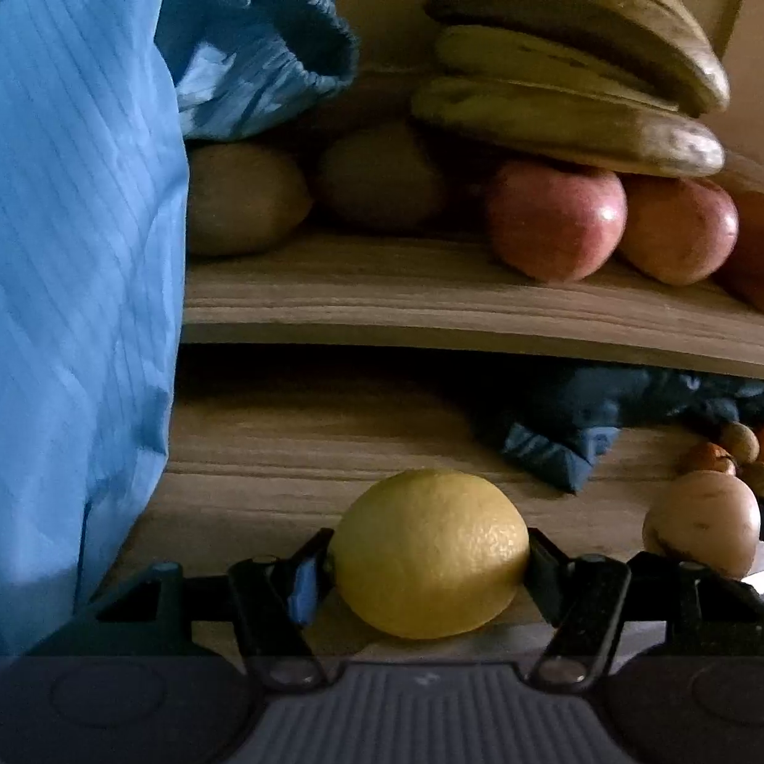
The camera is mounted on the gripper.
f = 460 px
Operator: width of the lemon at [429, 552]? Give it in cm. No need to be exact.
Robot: 6 centimeters
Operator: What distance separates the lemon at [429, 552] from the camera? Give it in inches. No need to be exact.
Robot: 5 inches
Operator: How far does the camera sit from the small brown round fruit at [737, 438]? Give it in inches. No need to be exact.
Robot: 9 inches
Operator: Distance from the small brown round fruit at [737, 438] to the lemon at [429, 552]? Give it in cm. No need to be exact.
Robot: 21 centimeters
